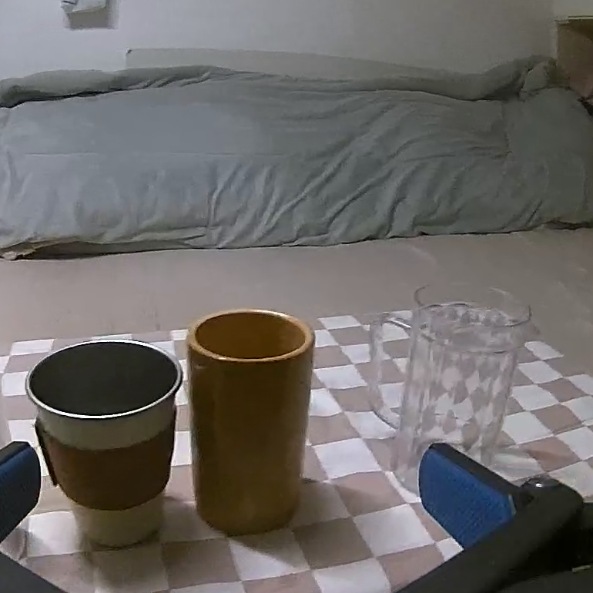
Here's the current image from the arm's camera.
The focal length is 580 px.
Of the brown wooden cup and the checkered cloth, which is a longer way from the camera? the checkered cloth
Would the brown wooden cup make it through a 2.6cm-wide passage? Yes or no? no
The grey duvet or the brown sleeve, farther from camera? the grey duvet
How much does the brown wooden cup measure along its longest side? ~13.5cm
